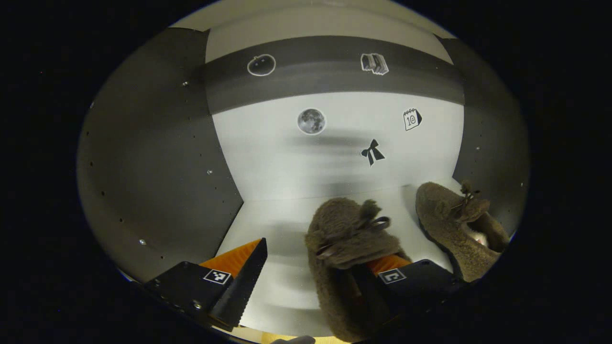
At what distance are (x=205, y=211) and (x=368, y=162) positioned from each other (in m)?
0.264

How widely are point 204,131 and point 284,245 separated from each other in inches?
8.75

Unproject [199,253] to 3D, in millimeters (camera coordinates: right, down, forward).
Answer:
(-134, 114, 133)

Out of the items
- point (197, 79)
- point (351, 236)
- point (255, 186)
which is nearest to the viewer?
point (351, 236)

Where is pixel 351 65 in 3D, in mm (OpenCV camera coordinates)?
(65, -176, 156)

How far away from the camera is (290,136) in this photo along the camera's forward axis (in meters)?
0.219

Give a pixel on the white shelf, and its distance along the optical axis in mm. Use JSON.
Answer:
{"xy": [282, 215], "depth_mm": 249}

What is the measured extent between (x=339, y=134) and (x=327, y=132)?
1.8 cm

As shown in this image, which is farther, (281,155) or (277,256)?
(281,155)

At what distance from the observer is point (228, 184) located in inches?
9.56

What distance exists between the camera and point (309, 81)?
17.4 cm

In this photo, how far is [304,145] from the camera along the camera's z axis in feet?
0.741

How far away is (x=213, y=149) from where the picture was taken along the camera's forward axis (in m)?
0.206

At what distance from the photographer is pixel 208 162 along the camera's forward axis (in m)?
0.193

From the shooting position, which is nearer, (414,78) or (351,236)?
(351,236)

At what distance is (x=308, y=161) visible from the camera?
24.0 centimetres

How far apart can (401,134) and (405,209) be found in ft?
0.461

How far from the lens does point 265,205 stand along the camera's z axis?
0.905ft
